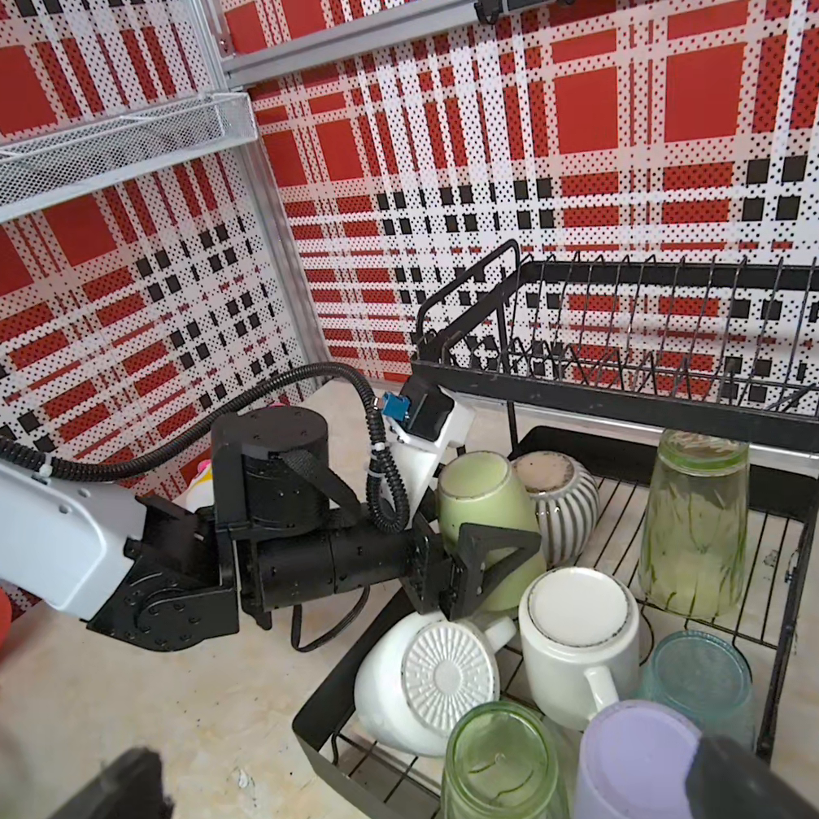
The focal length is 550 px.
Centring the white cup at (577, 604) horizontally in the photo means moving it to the left.
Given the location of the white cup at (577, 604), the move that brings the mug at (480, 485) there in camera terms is 7 centimeters right, 8 centimeters down and 1 centimeter back.
